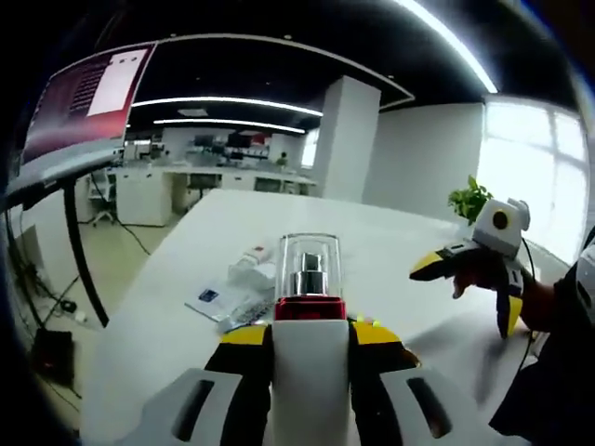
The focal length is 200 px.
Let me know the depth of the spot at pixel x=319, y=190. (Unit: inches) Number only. 119.8
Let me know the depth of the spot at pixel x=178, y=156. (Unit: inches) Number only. 162.7
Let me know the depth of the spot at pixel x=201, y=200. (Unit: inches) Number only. 26.8
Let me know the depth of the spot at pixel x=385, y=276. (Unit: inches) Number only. 14.2
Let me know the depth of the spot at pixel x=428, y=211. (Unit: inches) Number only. 101.9
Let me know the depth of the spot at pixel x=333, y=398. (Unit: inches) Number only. 2.7
